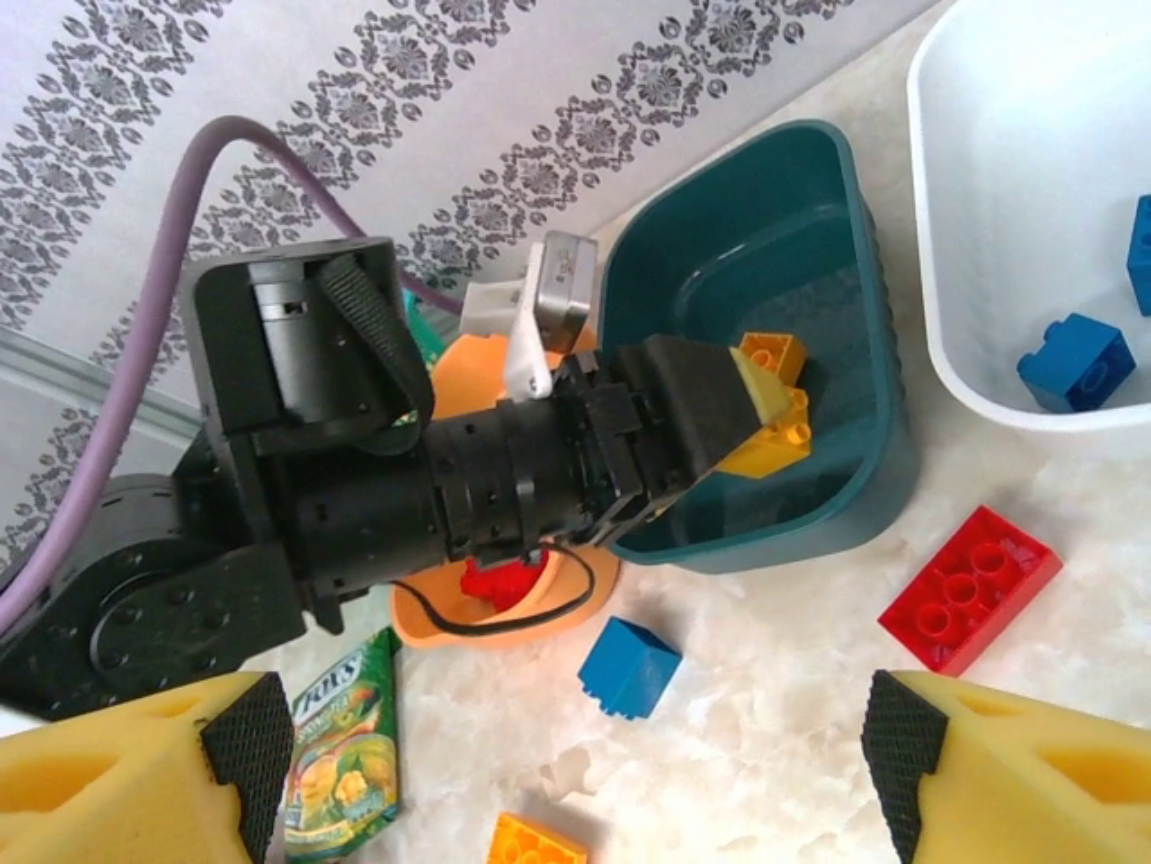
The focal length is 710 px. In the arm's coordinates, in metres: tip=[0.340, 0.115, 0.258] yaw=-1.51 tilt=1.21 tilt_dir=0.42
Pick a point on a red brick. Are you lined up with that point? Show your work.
Red brick: pixel (972, 585)
Spot straight below the gripper: (1073, 841)
Gap right in the image ≈ 0.001 m
Gap up in the image ≈ 0.086 m
Image right, in the arm's axes = (cos(yaw), sin(yaw)) = (cos(-1.51), sin(-1.51)) = (0.061, -0.998)
Image up, in the arm's axes = (-sin(yaw), cos(yaw)) = (0.998, 0.061)
Move = gap right × image right + gap up × image up = 0.001 × (0.061, -0.998) + 0.086 × (0.998, 0.061) = (0.086, 0.004) m
Goal = tip + move = (0.340, 0.115) + (0.086, 0.004) = (0.426, 0.119) m
Distance to move = √(0.086² + 0.004²) = 0.086 m
Lined up (within 0.02 m)? 0.086 ≥ 0.02, so no
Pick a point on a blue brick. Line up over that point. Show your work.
Blue brick: pixel (628, 666)
Spot straight below the gripper: (1073, 841)
Gap right in the image ≈ -0.164 m
Gap up in the image ≈ 0.089 m
Image right, in the arm's axes = (cos(yaw), sin(yaw)) = (cos(-1.51), sin(-1.51)) = (0.061, -0.998)
Image up, in the arm's axes = (-sin(yaw), cos(yaw)) = (0.998, 0.061)
Move = gap right × image right + gap up × image up = -0.164 × (0.061, -0.998) + 0.089 × (0.998, 0.061) = (0.079, 0.169) m
Goal = tip + move = (0.340, 0.115) + (0.079, 0.169) = (0.419, 0.284) m
Distance to move = √(0.079² + 0.169²) = 0.187 m
Lined up already (within 0.02 m)? 0.187 ≥ 0.02, so no
